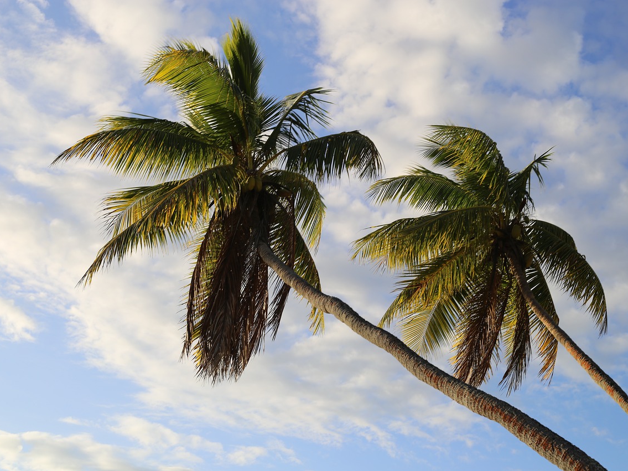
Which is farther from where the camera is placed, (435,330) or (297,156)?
(435,330)

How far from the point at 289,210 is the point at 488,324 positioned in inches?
212

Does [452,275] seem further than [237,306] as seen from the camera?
Yes

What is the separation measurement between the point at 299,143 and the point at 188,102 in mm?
2212

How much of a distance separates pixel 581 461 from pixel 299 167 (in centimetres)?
754

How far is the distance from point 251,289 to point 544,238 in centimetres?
642

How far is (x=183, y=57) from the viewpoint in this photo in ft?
40.2

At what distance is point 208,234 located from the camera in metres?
12.3

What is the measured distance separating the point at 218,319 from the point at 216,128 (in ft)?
11.1

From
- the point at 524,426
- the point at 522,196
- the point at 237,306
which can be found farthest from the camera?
the point at 522,196

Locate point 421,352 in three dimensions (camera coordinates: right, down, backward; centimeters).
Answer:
(263, 286, -1682)

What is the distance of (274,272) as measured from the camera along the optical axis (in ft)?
39.3

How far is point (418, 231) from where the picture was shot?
12.9 meters

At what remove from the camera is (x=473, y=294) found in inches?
605

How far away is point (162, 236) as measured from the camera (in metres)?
12.6

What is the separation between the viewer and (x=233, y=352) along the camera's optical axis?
38.9 feet

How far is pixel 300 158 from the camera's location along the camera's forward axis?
40.3 feet

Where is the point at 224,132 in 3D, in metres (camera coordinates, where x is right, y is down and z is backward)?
(-1.59, -1.84, -12.17)

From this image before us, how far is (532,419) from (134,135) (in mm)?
7713

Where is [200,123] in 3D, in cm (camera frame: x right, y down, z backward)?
(-214, -211, -1284)

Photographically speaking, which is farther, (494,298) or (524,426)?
(494,298)

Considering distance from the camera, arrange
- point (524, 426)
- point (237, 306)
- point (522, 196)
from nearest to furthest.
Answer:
point (524, 426), point (237, 306), point (522, 196)

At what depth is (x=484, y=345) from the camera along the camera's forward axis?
49.4ft
